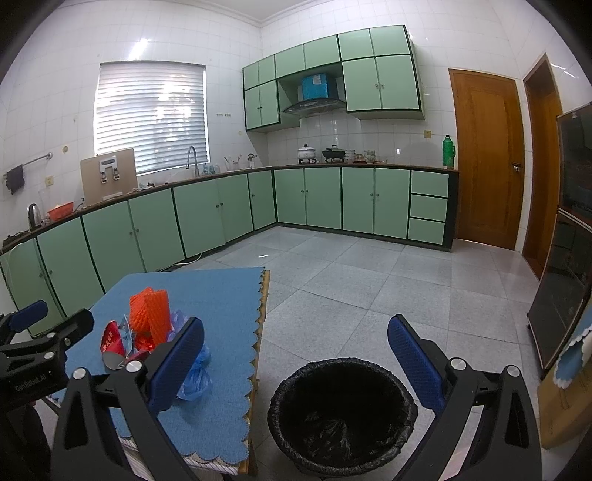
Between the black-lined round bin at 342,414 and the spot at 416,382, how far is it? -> 0.65 m
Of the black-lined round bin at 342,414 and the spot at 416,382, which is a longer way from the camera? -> The black-lined round bin at 342,414
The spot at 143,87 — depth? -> 1.49 m
